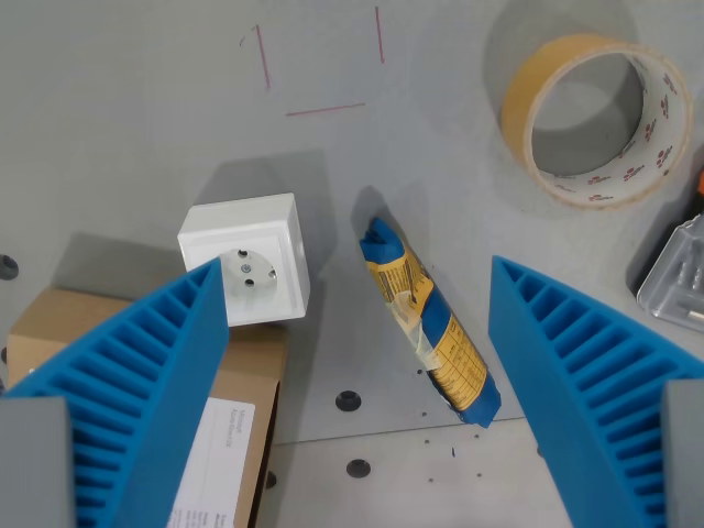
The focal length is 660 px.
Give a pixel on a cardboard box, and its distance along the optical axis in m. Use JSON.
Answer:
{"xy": [65, 330], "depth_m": 0.383}

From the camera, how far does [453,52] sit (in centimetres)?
36.5

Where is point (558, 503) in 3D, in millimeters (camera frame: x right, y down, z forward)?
(154, 176, 510)

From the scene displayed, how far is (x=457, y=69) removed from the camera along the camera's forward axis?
369 millimetres

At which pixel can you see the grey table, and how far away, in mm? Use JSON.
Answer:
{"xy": [132, 110], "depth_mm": 375}

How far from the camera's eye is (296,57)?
0.364 meters

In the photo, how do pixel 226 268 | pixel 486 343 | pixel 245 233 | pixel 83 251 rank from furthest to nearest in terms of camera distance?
pixel 486 343 > pixel 83 251 > pixel 226 268 > pixel 245 233

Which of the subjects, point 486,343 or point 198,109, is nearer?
point 198,109

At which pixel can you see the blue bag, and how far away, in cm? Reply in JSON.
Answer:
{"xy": [427, 325], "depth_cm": 40.5}

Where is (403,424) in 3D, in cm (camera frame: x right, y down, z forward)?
(3.4, 10.9, 47.5)

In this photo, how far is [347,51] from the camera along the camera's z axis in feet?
1.193

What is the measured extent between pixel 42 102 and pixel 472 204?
25.3 centimetres

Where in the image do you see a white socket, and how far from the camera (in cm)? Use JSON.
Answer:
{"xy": [251, 259], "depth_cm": 37.9}

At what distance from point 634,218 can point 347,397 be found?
0.725 ft

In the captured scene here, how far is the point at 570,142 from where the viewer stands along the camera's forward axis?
390mm

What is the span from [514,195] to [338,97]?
0.398ft

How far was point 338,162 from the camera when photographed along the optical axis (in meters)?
0.390

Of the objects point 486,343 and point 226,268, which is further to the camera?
point 486,343

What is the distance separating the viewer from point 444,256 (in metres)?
0.419

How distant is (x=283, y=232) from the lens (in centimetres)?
36.1

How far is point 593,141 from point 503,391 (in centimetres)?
17.9
